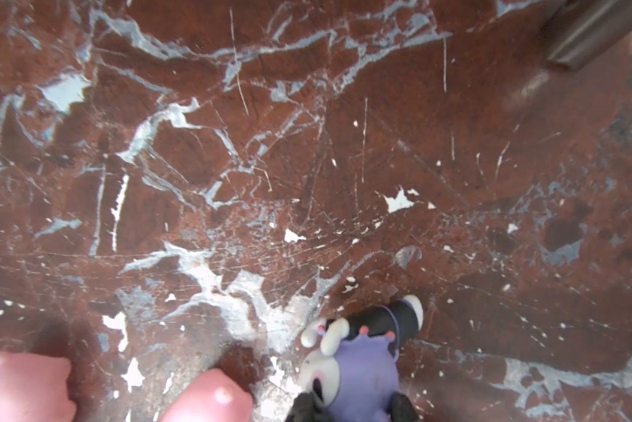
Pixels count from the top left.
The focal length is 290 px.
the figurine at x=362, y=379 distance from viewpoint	9 cm
